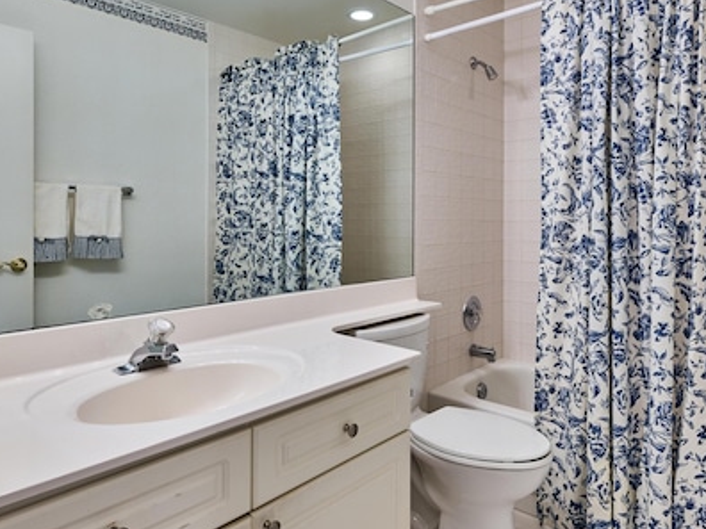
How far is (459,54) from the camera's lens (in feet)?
7.76

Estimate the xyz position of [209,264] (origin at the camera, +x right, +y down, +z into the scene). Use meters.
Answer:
(-0.40, -0.01, 1.48)

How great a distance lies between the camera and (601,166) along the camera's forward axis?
168 cm

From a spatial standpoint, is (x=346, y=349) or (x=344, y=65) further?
(x=344, y=65)

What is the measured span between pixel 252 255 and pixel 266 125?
0.41 meters

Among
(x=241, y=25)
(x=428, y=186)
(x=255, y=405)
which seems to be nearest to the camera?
(x=255, y=405)

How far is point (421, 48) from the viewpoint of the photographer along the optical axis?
2140mm

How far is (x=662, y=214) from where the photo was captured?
61.0 inches

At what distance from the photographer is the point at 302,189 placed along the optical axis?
5.73 ft

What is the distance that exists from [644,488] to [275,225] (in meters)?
1.49

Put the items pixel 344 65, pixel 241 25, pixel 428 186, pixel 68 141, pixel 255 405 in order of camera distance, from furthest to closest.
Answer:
pixel 428 186 → pixel 344 65 → pixel 241 25 → pixel 68 141 → pixel 255 405

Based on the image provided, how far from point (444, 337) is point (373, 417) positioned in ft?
4.05

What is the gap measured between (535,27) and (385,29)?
3.67 ft

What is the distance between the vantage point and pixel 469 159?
98.2 inches

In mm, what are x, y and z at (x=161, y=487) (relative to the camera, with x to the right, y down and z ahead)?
(-295, 342, 844)

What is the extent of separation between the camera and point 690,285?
5.13 ft

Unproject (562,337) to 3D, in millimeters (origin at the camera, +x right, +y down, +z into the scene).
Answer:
(779, 263, 1845)

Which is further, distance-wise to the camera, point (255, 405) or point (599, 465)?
point (599, 465)

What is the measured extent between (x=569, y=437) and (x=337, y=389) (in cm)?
116

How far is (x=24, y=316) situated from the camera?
118 cm

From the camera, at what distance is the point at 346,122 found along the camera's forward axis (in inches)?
74.5

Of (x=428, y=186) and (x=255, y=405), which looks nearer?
(x=255, y=405)

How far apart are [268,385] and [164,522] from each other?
0.41 m
